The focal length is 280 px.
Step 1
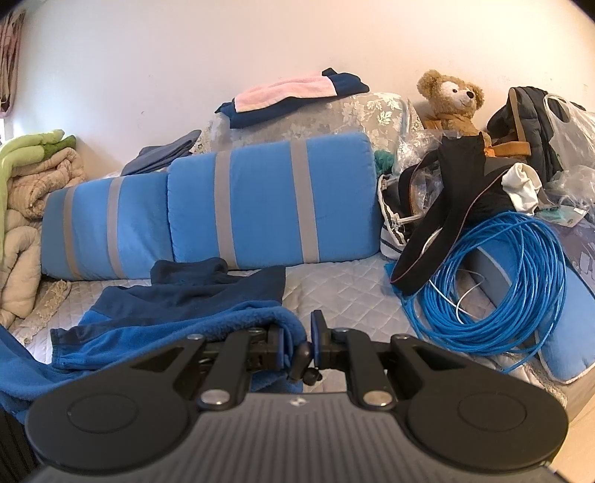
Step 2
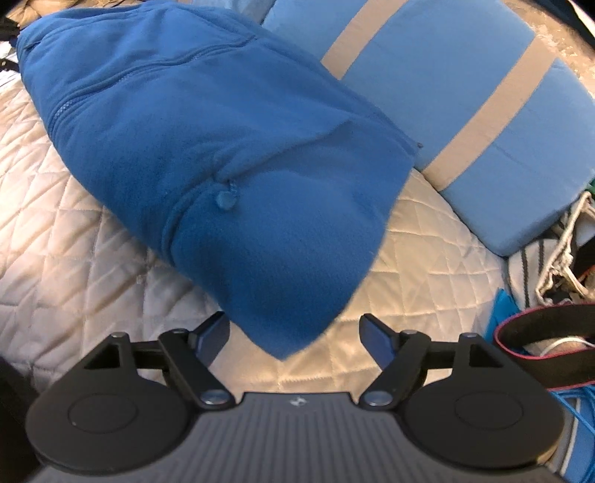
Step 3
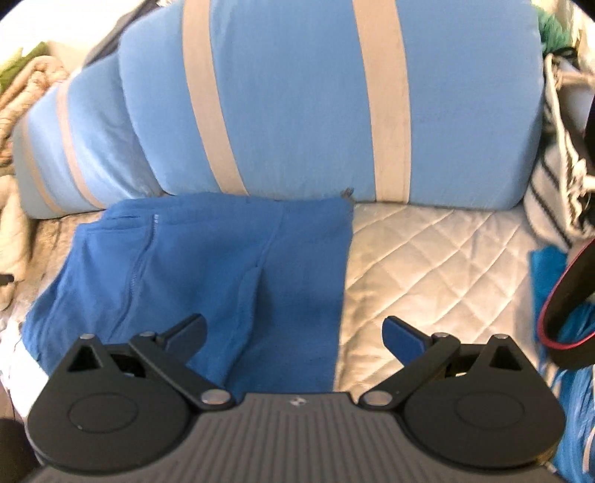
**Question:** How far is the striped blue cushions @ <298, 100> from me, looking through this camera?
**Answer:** 26.5 centimetres

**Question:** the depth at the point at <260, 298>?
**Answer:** 26.2 centimetres

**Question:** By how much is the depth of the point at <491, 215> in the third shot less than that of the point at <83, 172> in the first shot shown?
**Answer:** 63.7 centimetres

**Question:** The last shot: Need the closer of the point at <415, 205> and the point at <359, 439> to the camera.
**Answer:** the point at <359, 439>

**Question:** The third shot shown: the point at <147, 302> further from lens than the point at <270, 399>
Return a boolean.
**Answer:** true

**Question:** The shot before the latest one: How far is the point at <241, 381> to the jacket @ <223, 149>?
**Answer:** 16.3 centimetres

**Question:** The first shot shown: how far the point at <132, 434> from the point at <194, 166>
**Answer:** 75.6 centimetres

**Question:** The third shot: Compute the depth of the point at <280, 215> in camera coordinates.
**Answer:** 31.1 centimetres

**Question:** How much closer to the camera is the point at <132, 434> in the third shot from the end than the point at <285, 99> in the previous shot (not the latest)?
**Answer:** 20.3 centimetres

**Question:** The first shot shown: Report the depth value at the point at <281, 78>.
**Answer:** 81.6 centimetres

